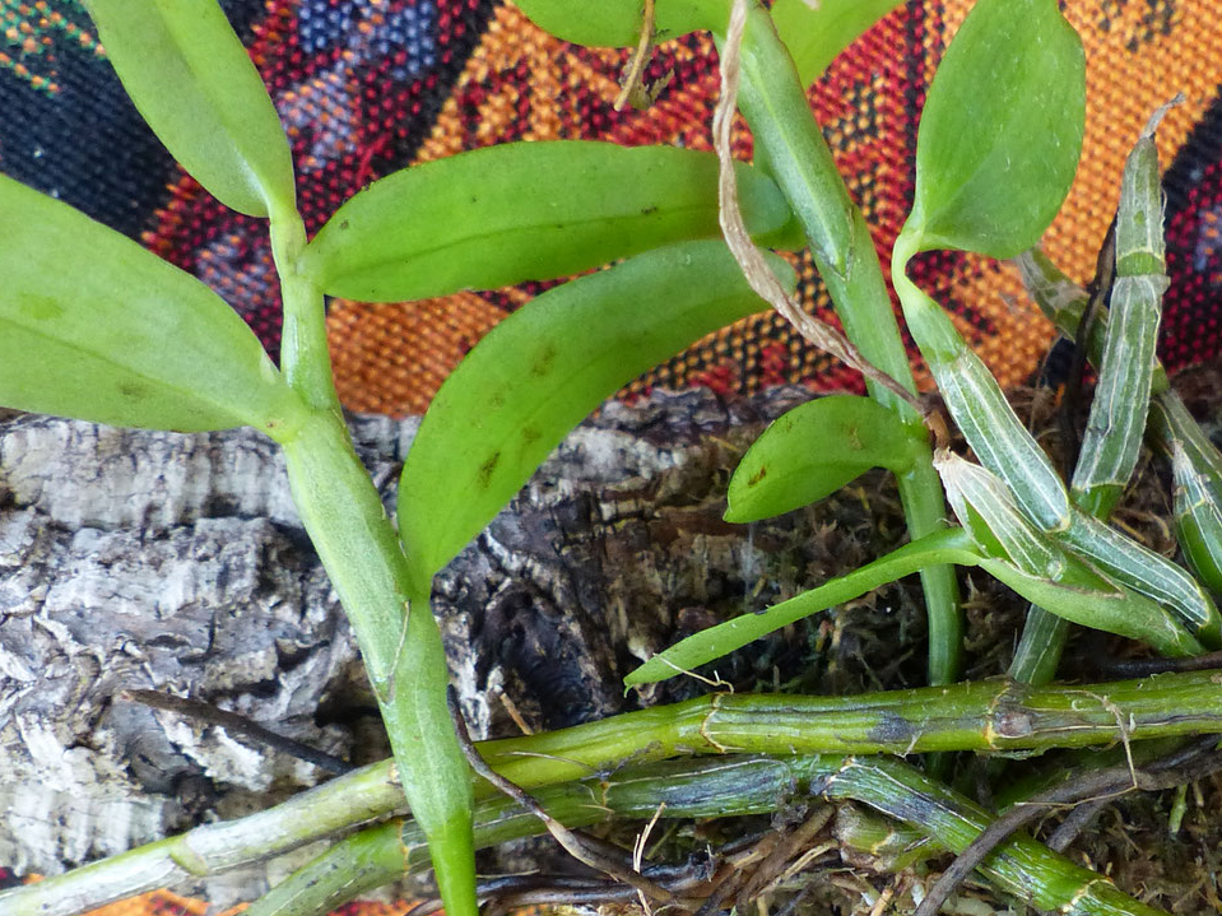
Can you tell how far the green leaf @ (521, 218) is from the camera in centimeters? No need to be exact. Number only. 18
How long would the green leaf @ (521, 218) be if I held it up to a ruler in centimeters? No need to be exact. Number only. 5
